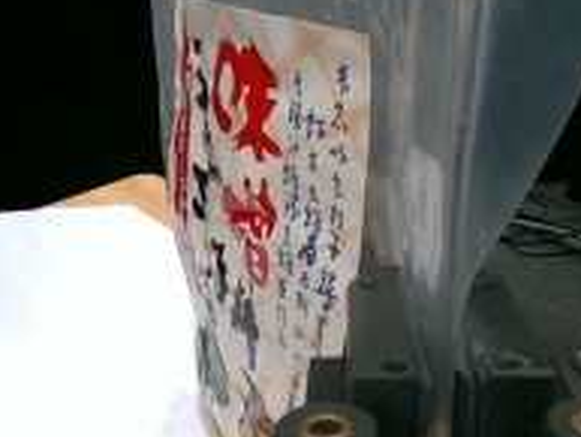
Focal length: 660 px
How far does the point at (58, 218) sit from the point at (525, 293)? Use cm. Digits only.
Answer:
134.3
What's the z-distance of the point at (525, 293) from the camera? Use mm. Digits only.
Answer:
1698
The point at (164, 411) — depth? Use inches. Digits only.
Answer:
18.5
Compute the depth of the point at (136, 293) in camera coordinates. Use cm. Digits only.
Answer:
58.6
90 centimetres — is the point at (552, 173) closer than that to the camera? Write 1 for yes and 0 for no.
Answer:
0
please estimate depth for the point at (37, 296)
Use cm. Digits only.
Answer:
58.1
